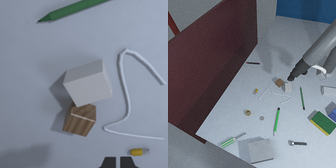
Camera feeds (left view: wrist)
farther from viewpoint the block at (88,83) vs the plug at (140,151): the plug
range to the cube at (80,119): 21.2 cm
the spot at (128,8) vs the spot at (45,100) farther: the spot at (45,100)
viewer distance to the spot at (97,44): 19.6 cm
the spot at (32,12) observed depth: 18.7 cm
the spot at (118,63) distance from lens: 20.1 cm
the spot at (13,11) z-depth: 18.8 cm
